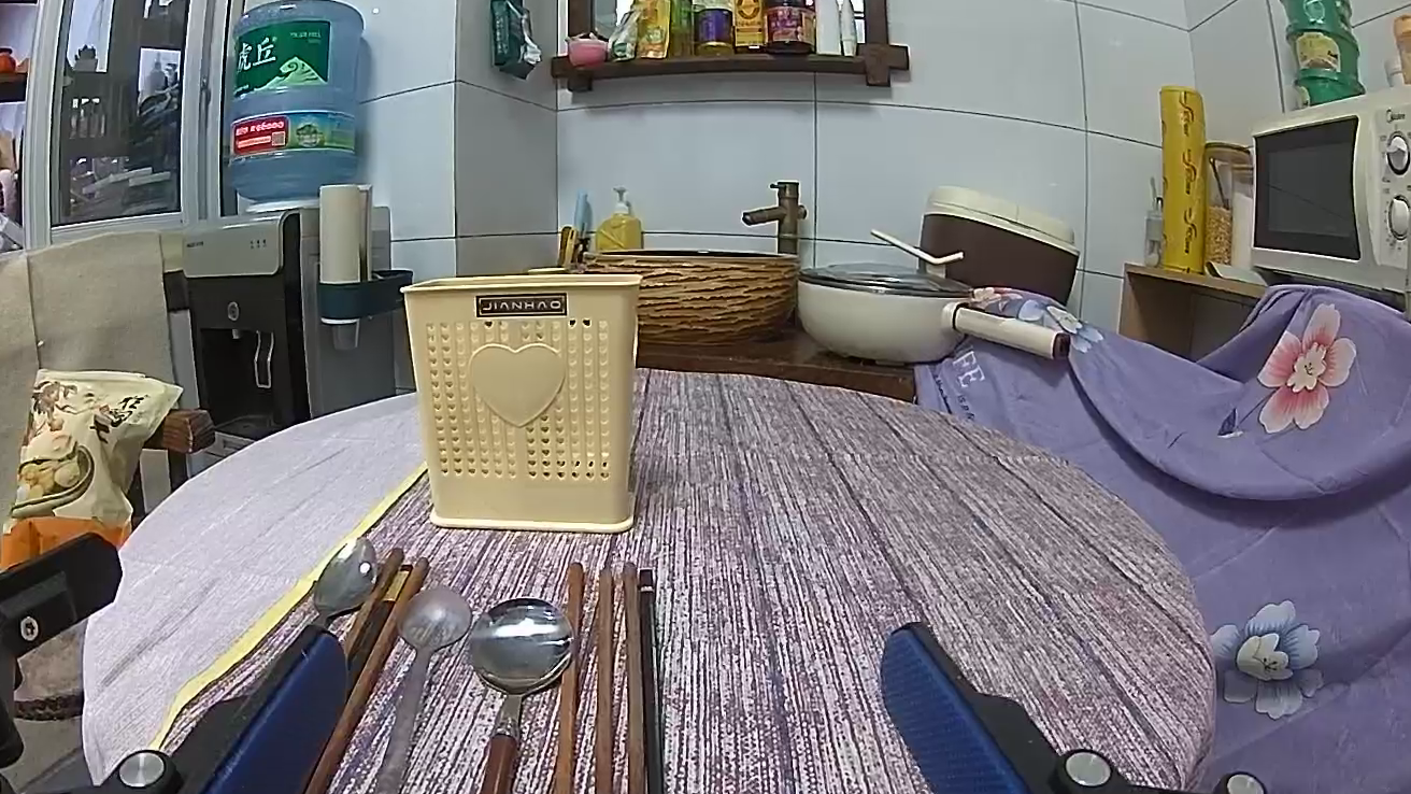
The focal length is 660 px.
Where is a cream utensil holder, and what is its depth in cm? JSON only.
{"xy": [524, 366], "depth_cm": 38.5}
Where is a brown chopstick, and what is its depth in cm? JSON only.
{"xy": [571, 579], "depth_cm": 34.7}
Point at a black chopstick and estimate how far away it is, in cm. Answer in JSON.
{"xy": [650, 589], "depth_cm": 33.8}
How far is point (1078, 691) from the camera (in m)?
0.230
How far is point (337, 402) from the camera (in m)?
1.146
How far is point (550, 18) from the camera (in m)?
1.318
